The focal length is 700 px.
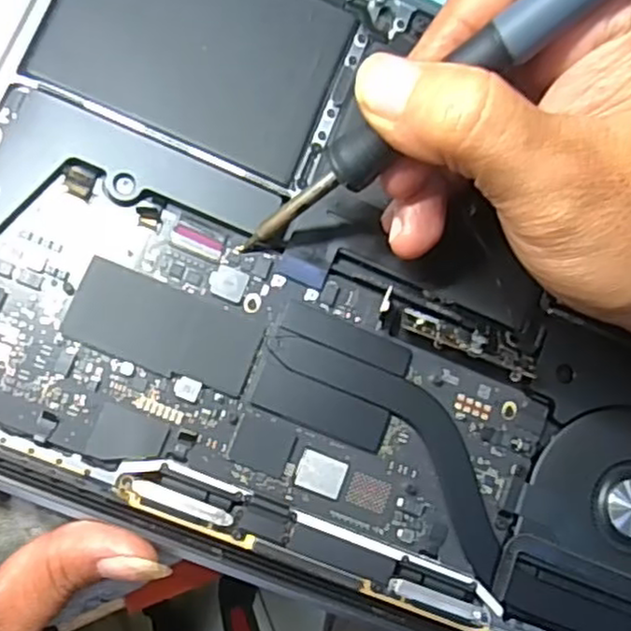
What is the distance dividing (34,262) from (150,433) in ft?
0.211

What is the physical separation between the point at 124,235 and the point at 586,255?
5.44 inches

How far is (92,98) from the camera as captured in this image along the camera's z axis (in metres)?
0.229

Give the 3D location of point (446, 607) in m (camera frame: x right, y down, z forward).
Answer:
(0.042, 0.095, 0.221)

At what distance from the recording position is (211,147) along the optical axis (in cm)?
23.4

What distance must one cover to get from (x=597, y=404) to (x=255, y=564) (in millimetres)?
129

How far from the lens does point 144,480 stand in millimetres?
212

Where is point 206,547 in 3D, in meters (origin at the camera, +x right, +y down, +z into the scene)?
(-0.035, 0.074, 0.215)

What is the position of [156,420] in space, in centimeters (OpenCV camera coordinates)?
(-5.0, 3.3, 21.5)

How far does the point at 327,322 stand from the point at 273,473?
0.172ft

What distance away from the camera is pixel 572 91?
0.179 metres

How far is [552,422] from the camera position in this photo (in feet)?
0.786

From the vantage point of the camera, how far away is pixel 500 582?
0.223 meters

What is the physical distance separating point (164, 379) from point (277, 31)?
12.6cm

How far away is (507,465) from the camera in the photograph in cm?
23.4

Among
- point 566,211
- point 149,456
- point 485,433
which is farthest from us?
point 485,433

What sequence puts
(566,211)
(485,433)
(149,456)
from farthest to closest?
(485,433)
(149,456)
(566,211)

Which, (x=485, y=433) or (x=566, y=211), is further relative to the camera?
(x=485, y=433)

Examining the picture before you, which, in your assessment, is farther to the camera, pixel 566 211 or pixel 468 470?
pixel 468 470

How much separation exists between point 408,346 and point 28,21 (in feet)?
0.536

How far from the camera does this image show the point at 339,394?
226 mm

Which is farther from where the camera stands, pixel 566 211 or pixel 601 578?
pixel 601 578

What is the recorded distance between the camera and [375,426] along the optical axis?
0.226 meters
